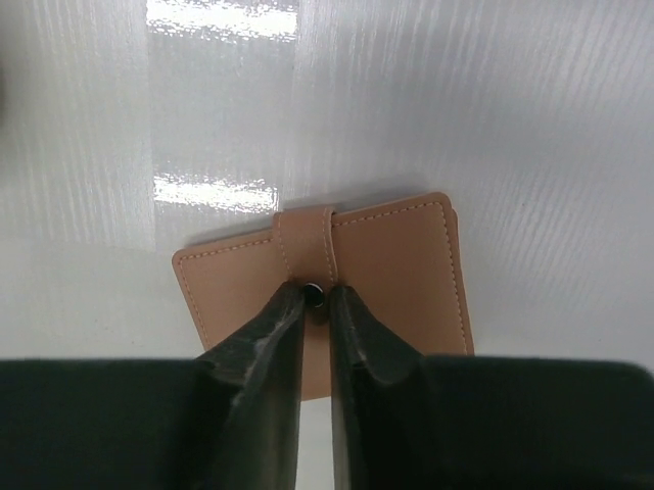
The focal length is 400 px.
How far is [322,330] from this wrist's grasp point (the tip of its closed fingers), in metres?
0.02

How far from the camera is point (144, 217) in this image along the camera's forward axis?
155 millimetres

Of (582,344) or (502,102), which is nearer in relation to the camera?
(502,102)

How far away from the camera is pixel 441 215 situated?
0.470ft

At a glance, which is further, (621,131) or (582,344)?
(582,344)

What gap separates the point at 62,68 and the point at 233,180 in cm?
6.7

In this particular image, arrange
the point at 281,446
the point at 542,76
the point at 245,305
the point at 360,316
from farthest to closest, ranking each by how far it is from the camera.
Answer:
the point at 245,305 > the point at 542,76 > the point at 360,316 > the point at 281,446

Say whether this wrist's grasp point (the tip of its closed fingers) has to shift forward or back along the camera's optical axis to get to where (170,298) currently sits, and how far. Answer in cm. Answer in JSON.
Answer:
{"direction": "forward", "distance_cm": 2.0}

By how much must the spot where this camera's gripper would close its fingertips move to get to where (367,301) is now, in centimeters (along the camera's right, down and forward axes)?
(1.9, 0.4, 0.6)

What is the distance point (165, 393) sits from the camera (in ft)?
0.10

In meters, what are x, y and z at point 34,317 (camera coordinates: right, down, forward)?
(-0.127, 0.033, 0.174)

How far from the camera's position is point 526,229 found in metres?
0.15

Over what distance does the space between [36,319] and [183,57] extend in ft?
0.43

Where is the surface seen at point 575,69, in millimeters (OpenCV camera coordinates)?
(84, -58, 133)

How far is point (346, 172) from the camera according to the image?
0.15 meters

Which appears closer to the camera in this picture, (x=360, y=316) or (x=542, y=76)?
(x=360, y=316)

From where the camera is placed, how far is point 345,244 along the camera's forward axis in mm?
147

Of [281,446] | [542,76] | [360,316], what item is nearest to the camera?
[281,446]

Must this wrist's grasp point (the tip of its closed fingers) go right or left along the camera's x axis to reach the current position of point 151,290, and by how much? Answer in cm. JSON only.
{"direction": "left", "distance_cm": 7.0}

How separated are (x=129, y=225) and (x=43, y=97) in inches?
2.05

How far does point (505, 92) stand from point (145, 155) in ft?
0.42

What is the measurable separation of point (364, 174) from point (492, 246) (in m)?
0.06

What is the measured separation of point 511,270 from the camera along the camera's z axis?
6.37 inches

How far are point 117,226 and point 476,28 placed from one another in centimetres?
14.8

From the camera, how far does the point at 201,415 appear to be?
0.125 feet

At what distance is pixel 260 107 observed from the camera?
139 millimetres

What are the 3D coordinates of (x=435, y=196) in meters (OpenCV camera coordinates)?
(0.039, -0.016, 0.141)
